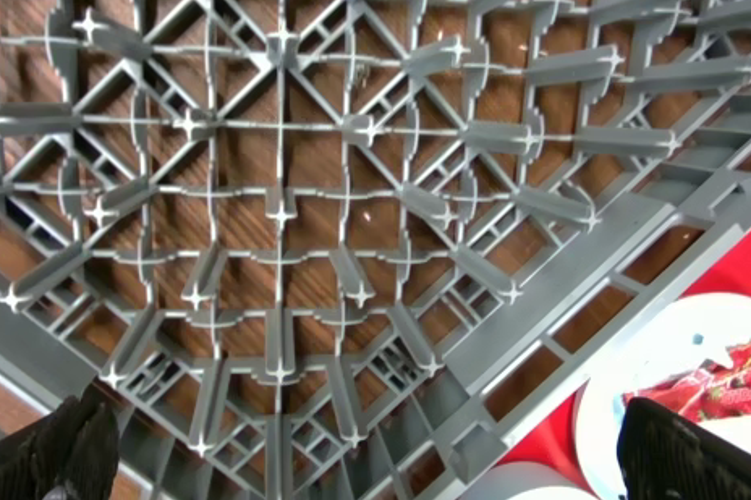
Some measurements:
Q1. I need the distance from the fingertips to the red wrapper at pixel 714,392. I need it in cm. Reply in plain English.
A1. Distance from the fingertips to the red wrapper at pixel 714,392: 37.4 cm.

